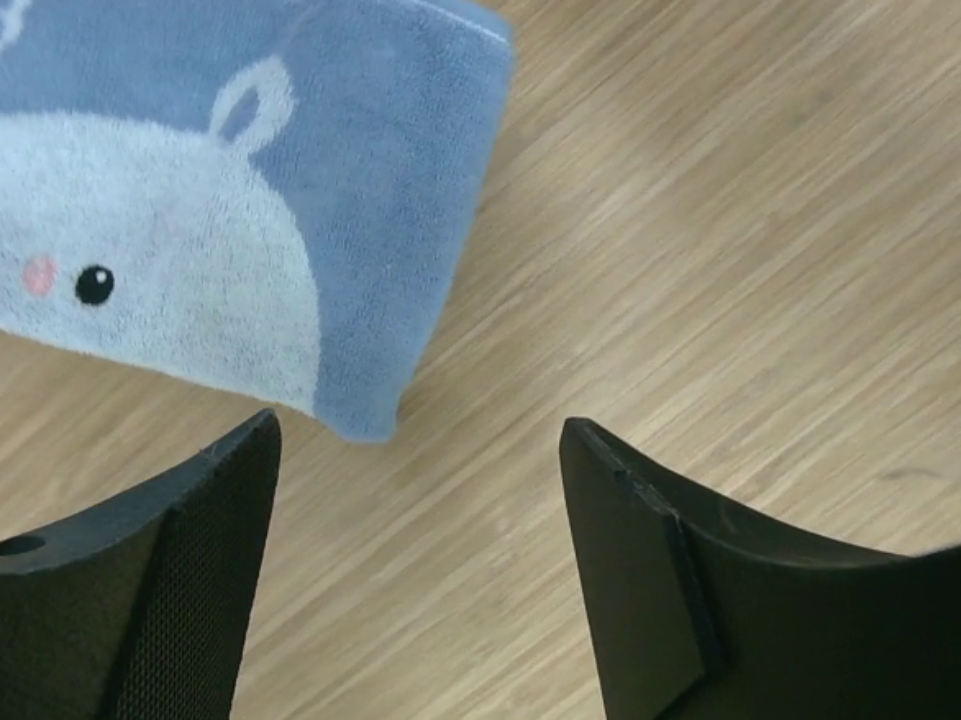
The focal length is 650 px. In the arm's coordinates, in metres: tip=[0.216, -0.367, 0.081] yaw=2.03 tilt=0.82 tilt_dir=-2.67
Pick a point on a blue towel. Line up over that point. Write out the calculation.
Blue towel: pixel (200, 169)
Where the gripper would land: (431, 394)
Offset right in the image ~ -0.071 m
Offset up in the image ~ 0.072 m
Image right, in the arm's axes = (cos(yaw), sin(yaw)) = (cos(2.03), sin(2.03)) = (-0.443, 0.896)
Image up, in the arm's axes = (-sin(yaw), cos(yaw)) = (-0.896, -0.443)
Move = offset right * image right + offset up * image up = -0.071 * (-0.443, 0.896) + 0.072 * (-0.896, -0.443) = (-0.033, -0.096) m
Goal = tip + move = (0.216, -0.367) + (-0.033, -0.096) = (0.183, -0.463) m
Distance to move = sqrt((-0.033)**2 + (-0.096)**2) = 0.102 m
Lined up already (within 0.02 m)? 0.102 >= 0.02, so no
